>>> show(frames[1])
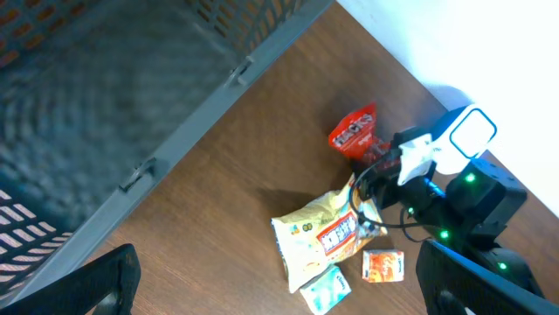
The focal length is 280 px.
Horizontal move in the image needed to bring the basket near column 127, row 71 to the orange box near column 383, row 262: right.
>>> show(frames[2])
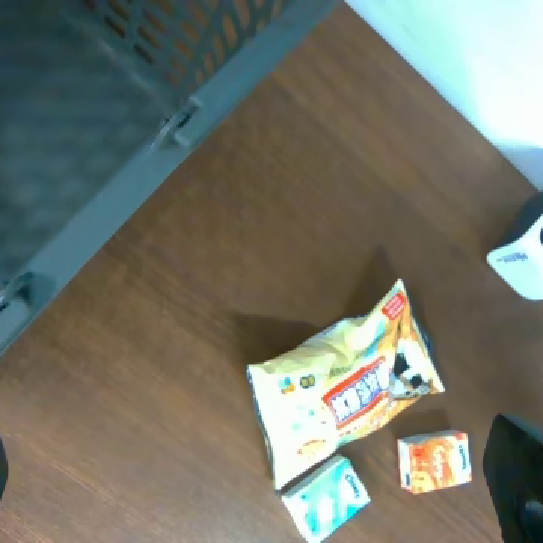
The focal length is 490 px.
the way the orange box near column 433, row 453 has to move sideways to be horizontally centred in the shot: left.
